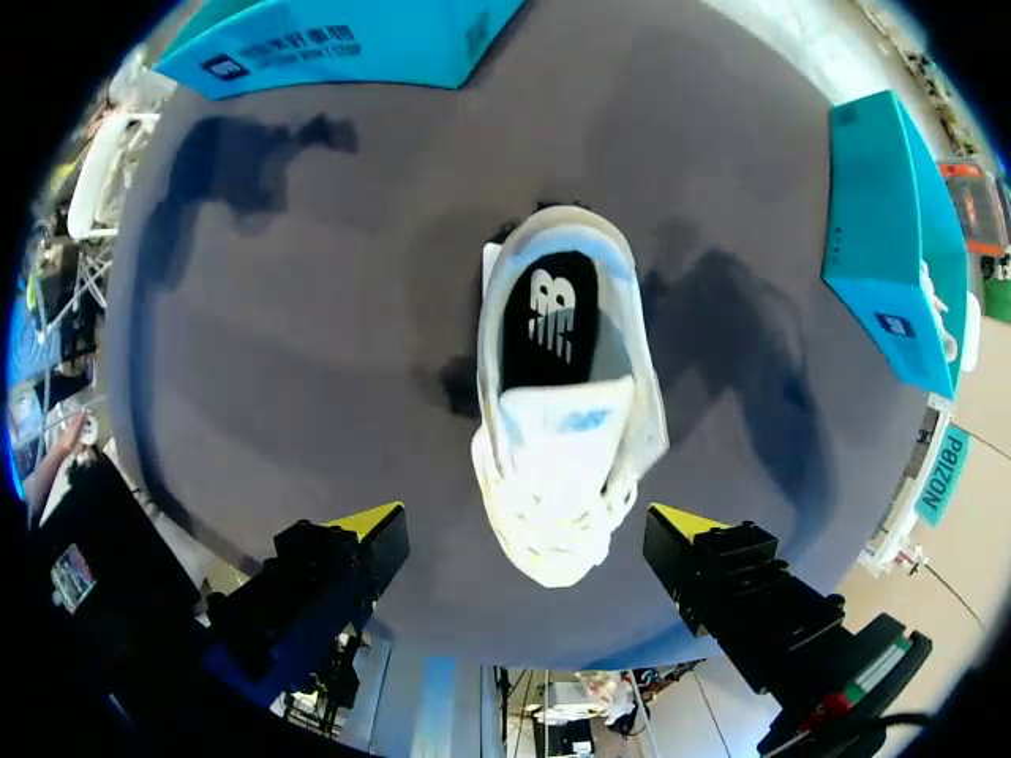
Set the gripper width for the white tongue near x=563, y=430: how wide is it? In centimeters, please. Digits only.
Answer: 5.7
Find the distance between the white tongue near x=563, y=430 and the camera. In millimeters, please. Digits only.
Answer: 158
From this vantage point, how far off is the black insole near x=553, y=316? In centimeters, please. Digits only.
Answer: 20.6
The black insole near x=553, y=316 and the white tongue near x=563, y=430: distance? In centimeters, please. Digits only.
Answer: 8.1
